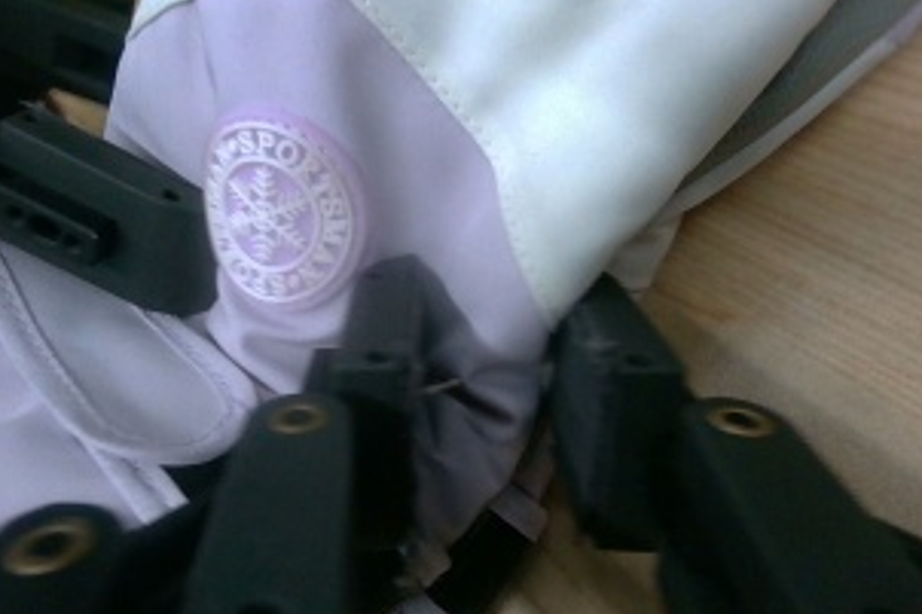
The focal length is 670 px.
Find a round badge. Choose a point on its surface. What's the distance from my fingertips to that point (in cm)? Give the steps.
Where the fingertips would meet: at (466, 325), depth: about 11.2 cm
Round badge: at (279, 190), depth: about 9.1 cm
Forward = object depth - fingertip depth = 9.1 - 11.2 = -2.1 cm
Right of the fingertips: about -2.7 cm
Down from the fingertips: about -2.0 cm
Total distance = sqrt(forward^2 + right^2 + down^2) = sqrt((-2.1)^2 + (-2.7)^2 + (-2.0)^2) = 4.0 cm
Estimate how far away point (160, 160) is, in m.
0.104
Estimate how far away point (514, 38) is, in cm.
8.4
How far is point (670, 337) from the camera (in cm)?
11.8
